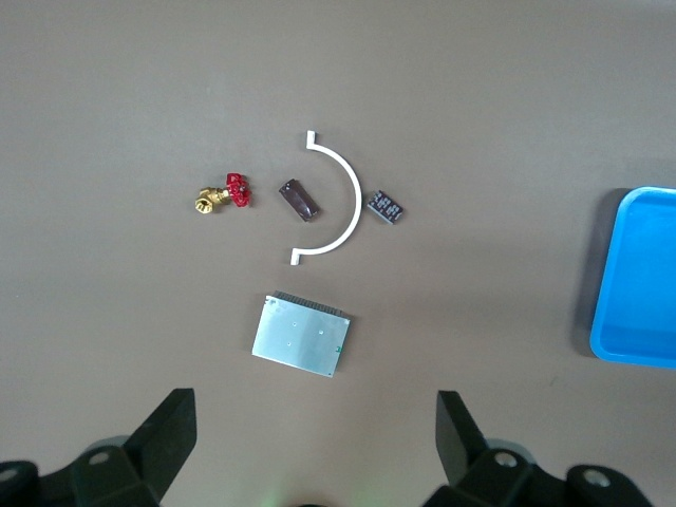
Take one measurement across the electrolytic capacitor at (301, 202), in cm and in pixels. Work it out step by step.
Real size: about 6.4 cm
Opposite edges: (286, 183), (314, 217)
Size in pixels = sqrt((314 - 286)^2 + (217 - 183)^2) = 44 px
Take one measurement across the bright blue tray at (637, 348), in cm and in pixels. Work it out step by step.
Real size: about 26.1 cm
Opposite edges: (632, 189), (632, 363)
Size in pixels = 363 - 189 = 174 px
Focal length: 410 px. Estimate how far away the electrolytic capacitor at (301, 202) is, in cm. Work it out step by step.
Depth = focal length * real size / size in pixels = 410 * 6.4 / 44 = 59.6 cm
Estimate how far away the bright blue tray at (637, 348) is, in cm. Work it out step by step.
Depth = focal length * real size / size in pixels = 410 * 26.1 / 174 = 61.5 cm
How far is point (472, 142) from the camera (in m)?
0.597
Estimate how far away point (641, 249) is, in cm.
61.0
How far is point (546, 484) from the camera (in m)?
0.101
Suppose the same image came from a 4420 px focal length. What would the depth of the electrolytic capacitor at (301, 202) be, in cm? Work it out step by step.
Depth = focal length * real size / size in pixels = 4420 * 6.4 / 44 = 642.9 cm
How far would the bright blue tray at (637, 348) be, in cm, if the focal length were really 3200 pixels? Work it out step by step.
Depth = focal length * real size / size in pixels = 3200 * 26.1 / 174 = 480.0 cm
